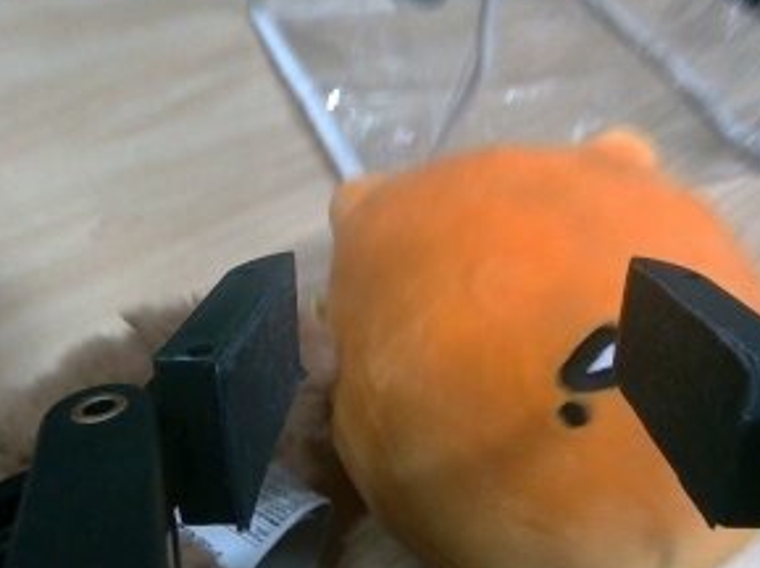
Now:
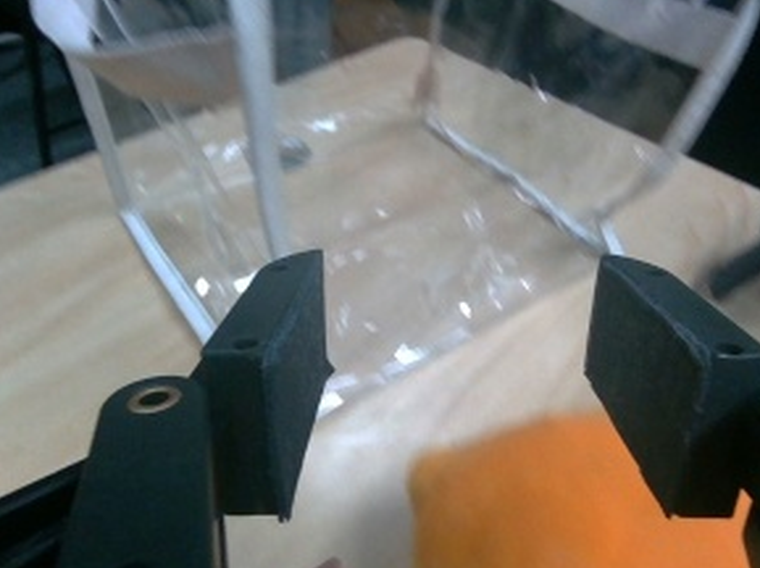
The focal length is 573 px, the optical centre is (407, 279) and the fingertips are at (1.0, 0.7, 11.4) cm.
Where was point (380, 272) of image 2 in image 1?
[514, 122]
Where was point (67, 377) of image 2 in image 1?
[188, 160]
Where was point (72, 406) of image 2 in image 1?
[191, 189]
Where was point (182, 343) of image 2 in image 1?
[306, 152]
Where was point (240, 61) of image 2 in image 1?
out of view
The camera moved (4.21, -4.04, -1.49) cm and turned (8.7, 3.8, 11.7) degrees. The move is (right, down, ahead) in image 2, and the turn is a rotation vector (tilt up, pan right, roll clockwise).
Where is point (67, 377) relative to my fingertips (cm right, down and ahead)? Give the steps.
Match in image 1: (188, 160)
Lens distortion: small
Corrected for the turn = (188, 160) rotated by (-8.7, -3.8, -11.7) degrees = (136, 297)
Shift in y = 297 - 377 = -80 px
Pixels from centre = 297 - 279 = 18 px
Depth = (focal length × move down - pixels from centre × move ahead) / shift = (573 × (-4.04) - 18 × (-1.49)) / (-80) = (-2314.92 - (-26.82)) / (-80) = -2288.1 / (-80) = 28.6 cm
Right of the camera ≈ -17.2 cm
Down from the camera ≈ 4.9 cm
Offset = (right, down, depth) - fingertips = (-17.2, 4.9, 28.6) - (1.0, 0.7, 11.4) = (-18.2, 4.2, 17.2) cm
If I closed now, would that point be between the fingertips? no
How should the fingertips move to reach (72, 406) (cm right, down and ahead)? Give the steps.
Match in image 1: (191, 189)
Lens distortion: small
Corrected for the turn = (191, 189) rotated by (-8.7, -3.8, -11.7) degrees = (143, 325)
Shift in y = 325 - 406 = -81 px
Pixels from centre = 325 - 279 = 46 px
Depth = (focal length × move down - pixels from centre × move ahead) / shift = (573 × (-4.04) - 46 × (-1.49)) / (-81) = (-2314.92 - (-68.54)) / (-81) = -2246.38 / (-81) = 27.7 cm
Right of the camera ≈ -16.4 cm
Down from the camera ≈ 6.2 cm
Offset = (right, down, depth) - fingertips = (-16.4, 6.2, 27.7) - (1.0, 0.7, 11.4) = (-17.4, 5.5, 16.3) cm
If I closed now, would that point be between the fingertips? no
